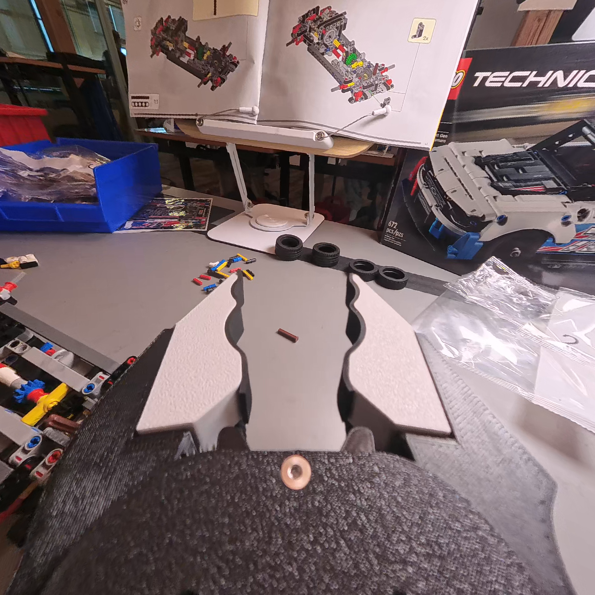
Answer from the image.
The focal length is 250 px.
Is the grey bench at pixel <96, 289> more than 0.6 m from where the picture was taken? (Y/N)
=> N
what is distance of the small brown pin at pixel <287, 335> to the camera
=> 0.260 m
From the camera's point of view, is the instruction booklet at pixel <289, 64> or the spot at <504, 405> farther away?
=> The instruction booklet at pixel <289, 64>
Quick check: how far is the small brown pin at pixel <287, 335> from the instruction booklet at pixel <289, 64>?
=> 0.357 m
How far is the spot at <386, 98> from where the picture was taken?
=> 0.320 m
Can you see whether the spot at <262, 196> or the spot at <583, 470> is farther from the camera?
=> The spot at <262, 196>
